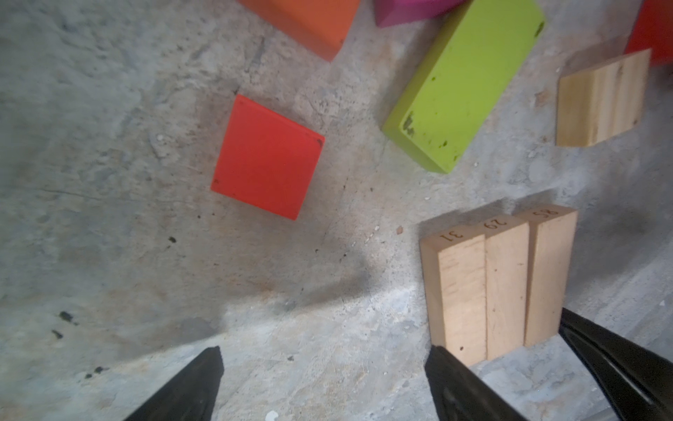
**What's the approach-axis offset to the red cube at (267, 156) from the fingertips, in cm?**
That'd be 1.7 centimetres.

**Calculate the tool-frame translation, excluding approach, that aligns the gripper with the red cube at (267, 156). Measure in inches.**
Aligning the claw with the red cube at (267, 156) in the tool frame takes 0.7 inches left and 2.8 inches up.

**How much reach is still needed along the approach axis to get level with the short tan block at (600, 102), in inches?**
Approximately 2.0 inches.

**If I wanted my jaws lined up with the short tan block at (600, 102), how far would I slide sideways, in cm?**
Roughly 12.0 centimetres right for the short tan block at (600, 102).

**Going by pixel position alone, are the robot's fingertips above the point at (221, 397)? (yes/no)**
Yes.

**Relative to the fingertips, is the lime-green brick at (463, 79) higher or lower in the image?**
In the image, the lime-green brick at (463, 79) appears higher than the fingertips.

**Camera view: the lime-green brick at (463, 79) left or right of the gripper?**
The answer is right.

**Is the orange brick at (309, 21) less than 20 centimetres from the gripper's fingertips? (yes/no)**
Yes.

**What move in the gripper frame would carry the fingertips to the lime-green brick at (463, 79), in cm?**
The fingertips will meet the lime-green brick at (463, 79) after a gripper-frame move of 5.1 centimetres right, 9.3 centimetres up and 3.5 centimetres forward.

